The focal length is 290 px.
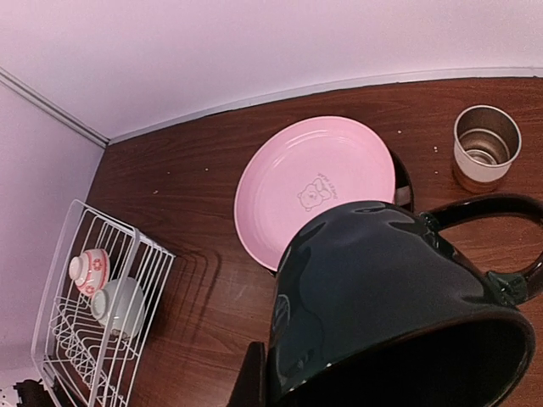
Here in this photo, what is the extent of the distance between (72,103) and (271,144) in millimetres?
664

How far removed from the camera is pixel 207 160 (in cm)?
53.2

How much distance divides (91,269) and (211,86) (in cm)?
44.5

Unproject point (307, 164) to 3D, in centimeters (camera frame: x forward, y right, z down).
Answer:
(36.0, 4.0, -4.8)

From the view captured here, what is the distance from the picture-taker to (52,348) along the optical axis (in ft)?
1.93

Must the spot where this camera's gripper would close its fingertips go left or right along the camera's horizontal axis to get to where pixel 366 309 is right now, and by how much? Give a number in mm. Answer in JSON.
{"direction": "right", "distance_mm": 19}

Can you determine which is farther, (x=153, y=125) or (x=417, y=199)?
(x=153, y=125)

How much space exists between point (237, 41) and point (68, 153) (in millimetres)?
661

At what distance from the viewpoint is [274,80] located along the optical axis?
1.653 feet

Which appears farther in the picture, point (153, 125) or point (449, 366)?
point (153, 125)

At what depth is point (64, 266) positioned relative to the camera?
0.68m

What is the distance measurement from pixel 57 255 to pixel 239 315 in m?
0.66

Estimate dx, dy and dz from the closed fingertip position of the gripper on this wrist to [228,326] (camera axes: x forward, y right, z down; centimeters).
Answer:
(29.1, -6.9, 12.4)

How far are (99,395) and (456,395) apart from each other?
65.2 centimetres

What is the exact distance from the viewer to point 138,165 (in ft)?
2.13

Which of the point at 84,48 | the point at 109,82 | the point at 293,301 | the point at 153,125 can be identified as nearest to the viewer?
the point at 293,301

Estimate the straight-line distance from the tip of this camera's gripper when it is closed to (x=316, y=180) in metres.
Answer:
0.27

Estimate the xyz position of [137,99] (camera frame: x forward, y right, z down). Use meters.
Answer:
(0.613, -0.336, -0.248)

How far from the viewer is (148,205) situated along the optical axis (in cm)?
56.9

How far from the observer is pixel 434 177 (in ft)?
1.08

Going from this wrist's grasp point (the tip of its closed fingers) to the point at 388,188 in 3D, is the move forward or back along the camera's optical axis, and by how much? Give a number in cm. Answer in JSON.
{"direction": "forward", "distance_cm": 18.3}

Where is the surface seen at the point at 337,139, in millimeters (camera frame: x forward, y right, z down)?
(343, 76, -77)

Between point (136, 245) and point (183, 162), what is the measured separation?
9.29 inches

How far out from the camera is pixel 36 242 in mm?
617

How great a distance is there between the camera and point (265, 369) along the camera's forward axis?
7.3 cm

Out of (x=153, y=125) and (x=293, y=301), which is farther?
(x=153, y=125)

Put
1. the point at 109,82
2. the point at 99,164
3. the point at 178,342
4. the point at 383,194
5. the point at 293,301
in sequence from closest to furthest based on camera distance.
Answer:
the point at 293,301 → the point at 383,194 → the point at 178,342 → the point at 109,82 → the point at 99,164
